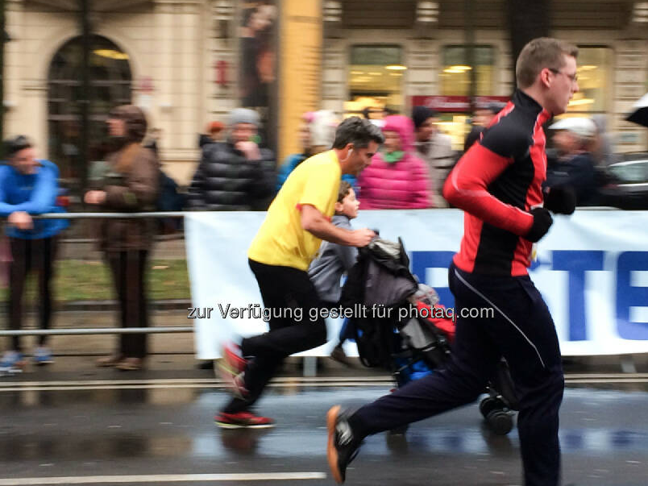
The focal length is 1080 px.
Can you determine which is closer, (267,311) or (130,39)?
(267,311)

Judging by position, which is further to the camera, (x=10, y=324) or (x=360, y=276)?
(x=10, y=324)

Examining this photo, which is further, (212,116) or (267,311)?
(212,116)

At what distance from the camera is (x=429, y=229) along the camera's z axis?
8.34m

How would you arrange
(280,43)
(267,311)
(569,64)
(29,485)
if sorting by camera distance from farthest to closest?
(280,43) → (267,311) → (29,485) → (569,64)

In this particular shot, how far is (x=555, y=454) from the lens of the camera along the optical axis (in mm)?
4534

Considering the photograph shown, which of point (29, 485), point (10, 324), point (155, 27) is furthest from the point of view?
point (155, 27)

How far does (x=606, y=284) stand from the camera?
8.29 meters

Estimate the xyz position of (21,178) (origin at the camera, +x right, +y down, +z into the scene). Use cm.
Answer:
(-239, -51, 863)

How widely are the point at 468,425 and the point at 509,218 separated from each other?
2449 mm

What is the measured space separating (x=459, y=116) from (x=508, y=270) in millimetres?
20825

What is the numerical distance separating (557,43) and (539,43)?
76 mm

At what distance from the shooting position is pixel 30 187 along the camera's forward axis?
8634mm

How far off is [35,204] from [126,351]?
1.36 metres

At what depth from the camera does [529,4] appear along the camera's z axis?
10867 millimetres

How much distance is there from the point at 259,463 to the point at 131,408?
172 centimetres

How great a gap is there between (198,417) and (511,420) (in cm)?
194

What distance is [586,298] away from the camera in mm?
8283

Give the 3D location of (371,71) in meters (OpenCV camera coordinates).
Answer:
(1.17, -4.24, 26.78)

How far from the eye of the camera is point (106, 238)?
867cm

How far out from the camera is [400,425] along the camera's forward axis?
4915 millimetres

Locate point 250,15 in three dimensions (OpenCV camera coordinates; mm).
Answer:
(-938, -2893, 13835)

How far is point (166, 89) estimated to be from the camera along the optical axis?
2601 centimetres
